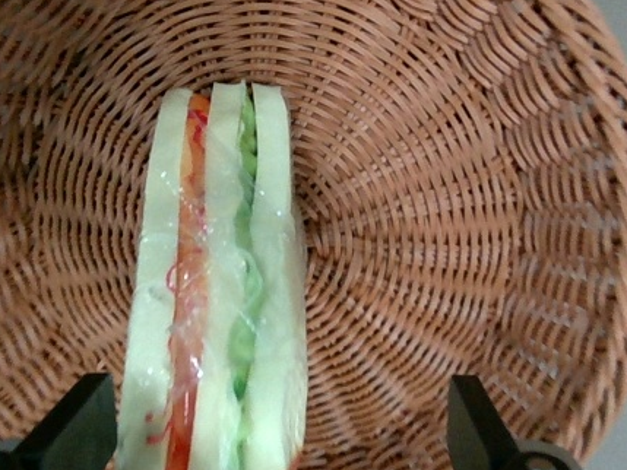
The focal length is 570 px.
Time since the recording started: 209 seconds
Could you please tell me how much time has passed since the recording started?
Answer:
209 seconds
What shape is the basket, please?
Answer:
Round and bowl-like
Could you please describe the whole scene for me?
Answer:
A layered sandwich in clear plastic wrap lies inside a brown woven wicker basket, with white bread around a red-orange filling and a green one. The dark tips of a gripper are visible at the bottom of the view. Small patches of a grey surface show beyond the basket's edge.
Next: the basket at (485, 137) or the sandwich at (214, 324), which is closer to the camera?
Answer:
the sandwich
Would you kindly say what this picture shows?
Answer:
The picture shows a plastic-wrapped sandwich in a woven wicker basket, seen from above with two dark gripper fingers at the bottom edge.
